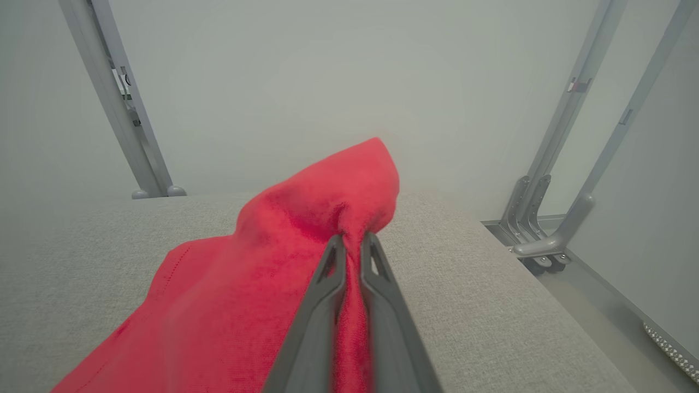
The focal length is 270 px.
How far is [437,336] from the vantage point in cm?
21.4

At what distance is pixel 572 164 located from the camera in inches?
28.51

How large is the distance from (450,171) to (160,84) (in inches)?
27.39

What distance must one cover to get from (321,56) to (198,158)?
1.166 ft

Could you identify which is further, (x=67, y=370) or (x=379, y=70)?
(x=379, y=70)

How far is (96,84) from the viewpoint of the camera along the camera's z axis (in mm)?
492

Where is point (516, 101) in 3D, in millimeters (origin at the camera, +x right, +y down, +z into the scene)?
(405, -284, 642)

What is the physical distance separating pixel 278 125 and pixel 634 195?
800 mm

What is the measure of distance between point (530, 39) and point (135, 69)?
81.0 cm

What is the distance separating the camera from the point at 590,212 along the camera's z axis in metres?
0.665

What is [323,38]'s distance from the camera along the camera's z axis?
1.689ft

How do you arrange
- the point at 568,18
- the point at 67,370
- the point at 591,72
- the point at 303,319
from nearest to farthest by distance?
the point at 303,319 → the point at 67,370 → the point at 568,18 → the point at 591,72

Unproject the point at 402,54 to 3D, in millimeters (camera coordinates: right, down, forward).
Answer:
(110, -339, 550)

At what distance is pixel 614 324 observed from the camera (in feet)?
2.106

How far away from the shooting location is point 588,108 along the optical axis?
65.8 cm

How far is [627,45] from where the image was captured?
0.554m

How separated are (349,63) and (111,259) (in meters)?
0.514

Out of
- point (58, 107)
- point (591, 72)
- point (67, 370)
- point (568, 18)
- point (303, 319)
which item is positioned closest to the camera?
point (303, 319)

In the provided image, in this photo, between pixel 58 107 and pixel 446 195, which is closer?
pixel 58 107

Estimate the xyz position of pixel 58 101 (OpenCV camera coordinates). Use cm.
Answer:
(-56.2, -22.6, 49.1)

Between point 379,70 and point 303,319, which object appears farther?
point 379,70

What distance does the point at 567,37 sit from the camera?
0.571m

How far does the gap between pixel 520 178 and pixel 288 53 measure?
70.5cm
